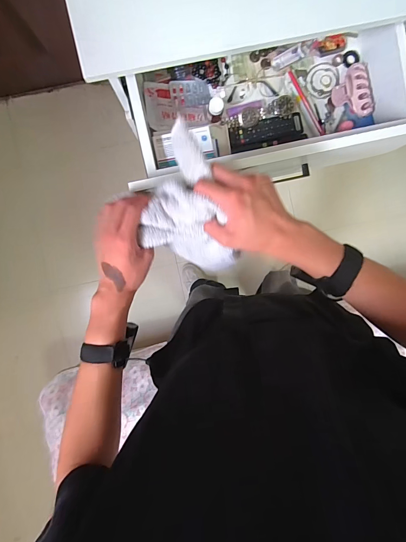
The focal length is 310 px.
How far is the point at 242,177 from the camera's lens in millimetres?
362

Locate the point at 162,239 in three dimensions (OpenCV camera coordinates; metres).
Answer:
(-0.055, -0.044, 0.419)

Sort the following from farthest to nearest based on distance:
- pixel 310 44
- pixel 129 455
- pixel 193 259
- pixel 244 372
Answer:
pixel 310 44
pixel 193 259
pixel 244 372
pixel 129 455

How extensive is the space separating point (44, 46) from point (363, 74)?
49.93 inches

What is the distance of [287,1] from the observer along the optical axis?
1.046 m

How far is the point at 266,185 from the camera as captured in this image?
1.230ft

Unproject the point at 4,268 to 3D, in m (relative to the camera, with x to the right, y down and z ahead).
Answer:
(-0.951, -0.012, 1.504)

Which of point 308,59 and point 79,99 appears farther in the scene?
point 79,99

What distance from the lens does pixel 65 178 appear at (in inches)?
63.89

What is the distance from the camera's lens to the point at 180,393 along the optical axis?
1.129 ft

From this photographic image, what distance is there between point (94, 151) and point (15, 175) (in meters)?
0.401

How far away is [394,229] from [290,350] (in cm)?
152.0

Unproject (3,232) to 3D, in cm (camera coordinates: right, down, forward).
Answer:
(-98.0, -19.1, 154.0)

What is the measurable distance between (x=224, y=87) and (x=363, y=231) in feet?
4.295

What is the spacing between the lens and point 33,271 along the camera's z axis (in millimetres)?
1525

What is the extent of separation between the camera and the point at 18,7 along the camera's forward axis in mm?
1106

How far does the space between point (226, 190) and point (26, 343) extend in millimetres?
1588

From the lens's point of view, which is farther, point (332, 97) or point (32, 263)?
point (32, 263)

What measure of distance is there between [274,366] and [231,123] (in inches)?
19.54

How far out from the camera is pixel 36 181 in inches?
61.26

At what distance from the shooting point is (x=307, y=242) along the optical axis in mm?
369

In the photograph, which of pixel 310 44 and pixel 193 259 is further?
pixel 310 44

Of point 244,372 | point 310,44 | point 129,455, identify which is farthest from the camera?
point 310,44
